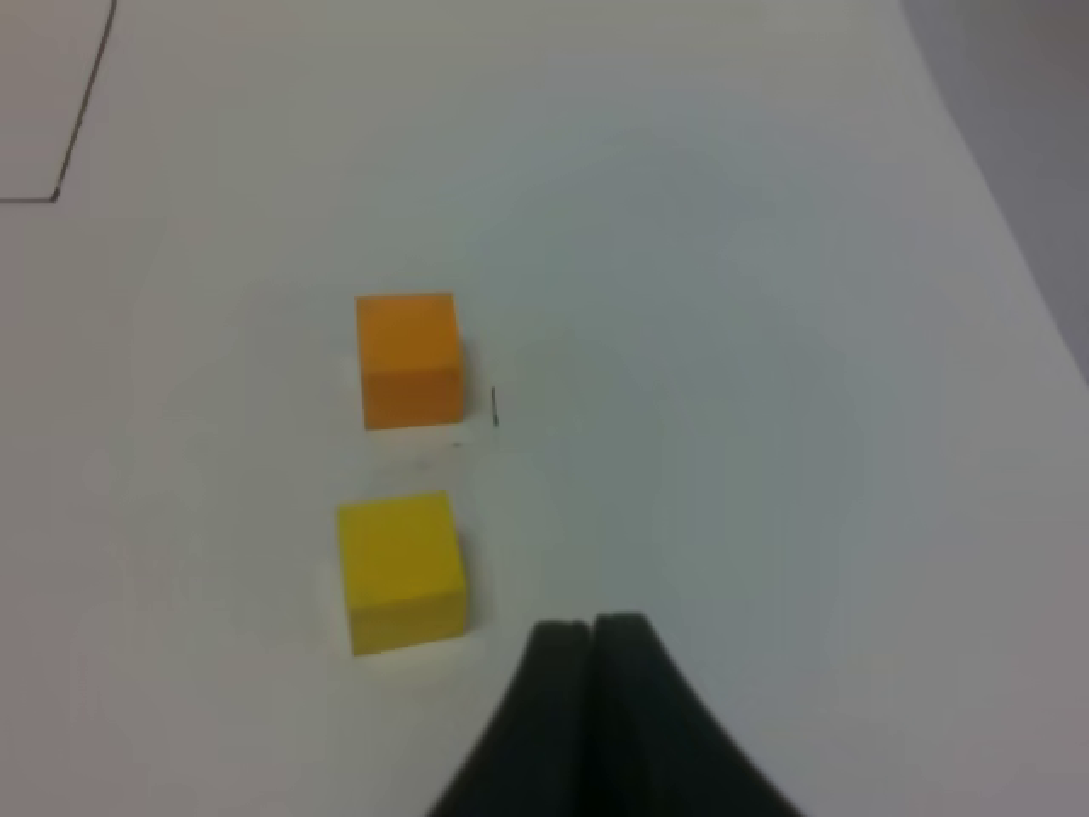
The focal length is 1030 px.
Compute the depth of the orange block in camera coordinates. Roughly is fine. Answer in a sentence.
In this image, the depth of the orange block is roughly 17 inches.
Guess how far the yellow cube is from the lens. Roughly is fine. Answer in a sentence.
Looking through the camera, the yellow cube is about 14 inches away.
